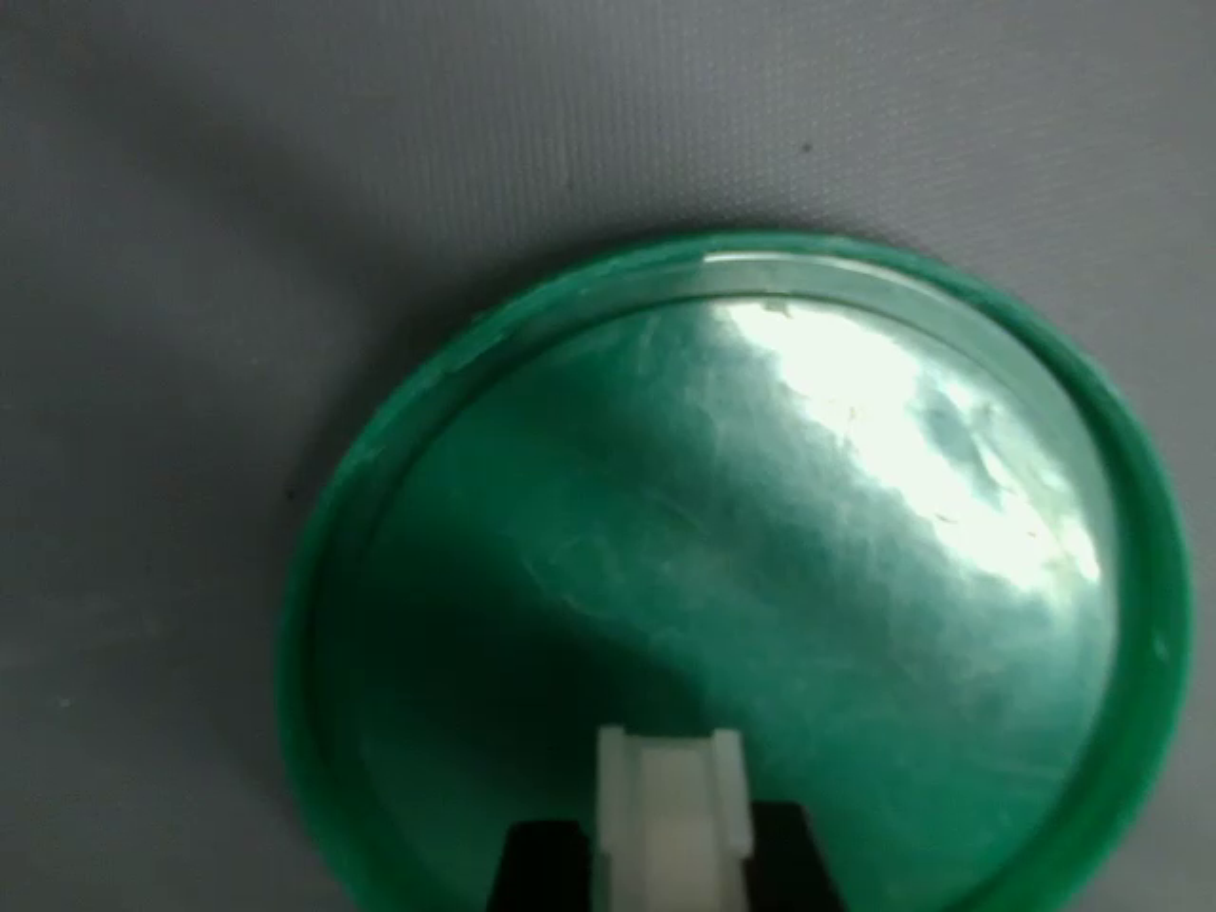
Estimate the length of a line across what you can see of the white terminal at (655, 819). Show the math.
Real size: about 1.2 cm
Edge pixels: (599, 819), (749, 819)
Size in the image = 749 - 599 = 150 px
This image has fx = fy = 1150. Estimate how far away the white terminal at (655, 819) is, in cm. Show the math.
Depth = focal length * real size / size in the image = 1150 * 1.2 / 150 = 9.2 cm
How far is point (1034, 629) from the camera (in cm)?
11.9
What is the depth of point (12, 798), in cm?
11.9
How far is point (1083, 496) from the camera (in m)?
0.12
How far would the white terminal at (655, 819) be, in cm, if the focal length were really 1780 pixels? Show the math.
Depth = focal length * real size / size in the image = 1780 * 1.2 / 150 = 14.2 cm
